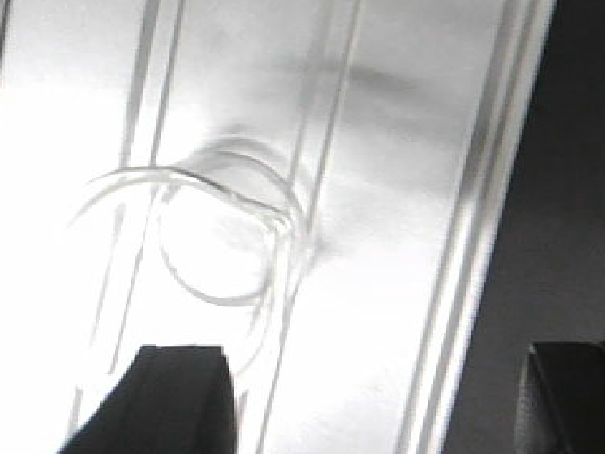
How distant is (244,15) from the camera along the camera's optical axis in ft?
0.673

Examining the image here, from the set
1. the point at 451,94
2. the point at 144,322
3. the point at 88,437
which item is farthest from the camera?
the point at 144,322

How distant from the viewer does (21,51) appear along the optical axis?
214mm

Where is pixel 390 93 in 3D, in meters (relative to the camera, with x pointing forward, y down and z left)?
(0.203, -0.035, -0.023)

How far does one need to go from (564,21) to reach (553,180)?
0.041 meters

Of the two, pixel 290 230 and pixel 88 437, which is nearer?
pixel 88 437

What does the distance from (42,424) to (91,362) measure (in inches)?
0.91

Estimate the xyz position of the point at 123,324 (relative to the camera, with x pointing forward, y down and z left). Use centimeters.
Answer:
(22.3, 2.6, 4.9)

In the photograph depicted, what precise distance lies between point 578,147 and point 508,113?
0.83 inches

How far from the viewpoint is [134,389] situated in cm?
10.2

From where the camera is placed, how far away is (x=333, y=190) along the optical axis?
20.8cm

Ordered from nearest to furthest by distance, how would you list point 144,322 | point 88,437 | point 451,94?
point 88,437
point 451,94
point 144,322

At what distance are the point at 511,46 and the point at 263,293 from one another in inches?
3.64

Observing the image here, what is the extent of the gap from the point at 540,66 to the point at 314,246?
7.6 cm

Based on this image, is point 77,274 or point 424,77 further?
point 77,274

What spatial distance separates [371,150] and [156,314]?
2.92 inches

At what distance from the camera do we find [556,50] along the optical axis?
0.198 meters

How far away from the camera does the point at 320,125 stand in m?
0.206

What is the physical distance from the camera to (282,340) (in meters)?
0.217

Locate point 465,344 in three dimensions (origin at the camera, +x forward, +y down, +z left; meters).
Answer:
(0.210, 0.032, -0.044)

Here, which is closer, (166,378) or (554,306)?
(166,378)

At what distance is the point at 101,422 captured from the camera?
0.311ft

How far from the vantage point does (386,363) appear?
214 millimetres
